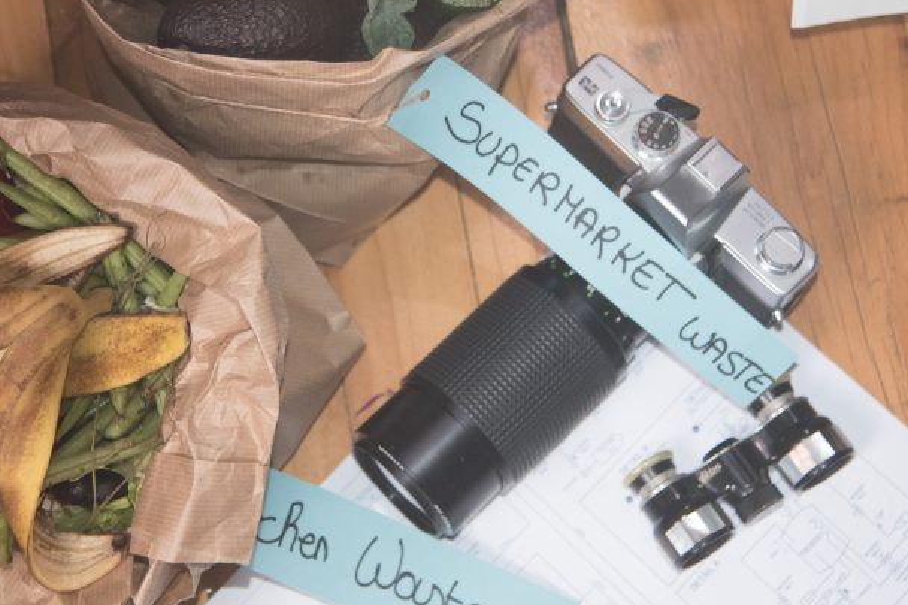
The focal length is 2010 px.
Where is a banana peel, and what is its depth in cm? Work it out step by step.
Position in the image: (45, 369)
Endpoints: (42, 235), (57, 590)
Size in pixels = √((57 - 42)² + (590 - 235)²) = 355 px
Actual size ≈ 13.7 cm
Depth = focal length × actual size / size in pixels = 2010 × 13.7 / 355 = 77.6 cm
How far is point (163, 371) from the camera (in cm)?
81.2
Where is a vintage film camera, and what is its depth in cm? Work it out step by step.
Position in the image: (593, 341)
Endpoints: (445, 534), (744, 166)
Size in pixels = √((744 - 445)² + (534 - 166)²) = 474 px
Actual size ≈ 19.6 cm
Depth = focal length × actual size / size in pixels = 2010 × 19.6 / 474 = 83.1 cm
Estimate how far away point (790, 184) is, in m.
0.892
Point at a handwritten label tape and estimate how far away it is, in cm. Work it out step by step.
Position in the image: (590, 229)
Endpoints: (412, 85), (769, 381)
Size in pixels = √((769 - 412)² + (381 - 85)²) = 464 px
Actual size ≈ 18.8 cm
Depth = focal length × actual size / size in pixels = 2010 × 18.8 / 464 = 81.4 cm
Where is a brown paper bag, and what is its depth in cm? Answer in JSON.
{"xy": [288, 102], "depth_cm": 78.6}
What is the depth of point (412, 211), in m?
0.894
